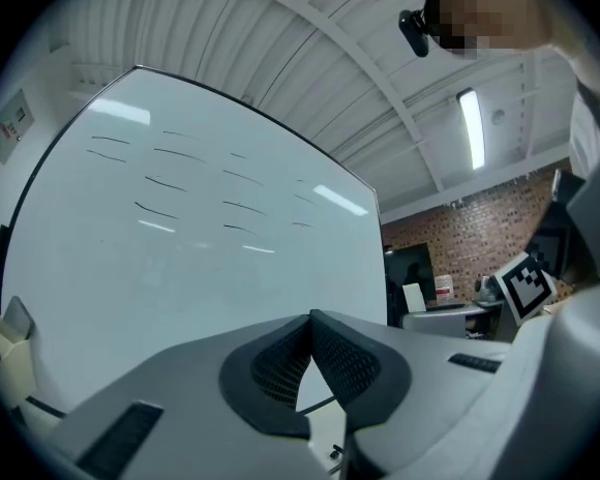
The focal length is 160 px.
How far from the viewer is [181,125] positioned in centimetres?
28.4

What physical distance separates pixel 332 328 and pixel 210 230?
29.4 cm

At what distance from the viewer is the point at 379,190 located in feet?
7.82

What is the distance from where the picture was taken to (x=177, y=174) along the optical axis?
266 millimetres

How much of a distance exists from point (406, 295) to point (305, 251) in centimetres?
28.3

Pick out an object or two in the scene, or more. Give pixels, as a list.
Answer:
- whiteboard (163, 285)

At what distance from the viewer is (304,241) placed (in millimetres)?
426

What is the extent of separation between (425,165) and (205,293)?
103.97 inches

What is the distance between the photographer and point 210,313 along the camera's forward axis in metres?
0.25

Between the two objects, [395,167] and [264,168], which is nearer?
[264,168]

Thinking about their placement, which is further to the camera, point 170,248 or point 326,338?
point 170,248

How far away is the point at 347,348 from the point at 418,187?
9.687 ft

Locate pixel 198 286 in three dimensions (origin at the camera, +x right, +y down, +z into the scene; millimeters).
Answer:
(-185, 83, 252)

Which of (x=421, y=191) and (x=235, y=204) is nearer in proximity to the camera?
(x=235, y=204)

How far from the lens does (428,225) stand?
2070mm

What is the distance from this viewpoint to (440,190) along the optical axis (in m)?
1.99

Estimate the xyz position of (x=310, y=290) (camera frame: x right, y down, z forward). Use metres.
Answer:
(0.028, 0.132, 0.398)

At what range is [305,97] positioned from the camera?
1.16 metres
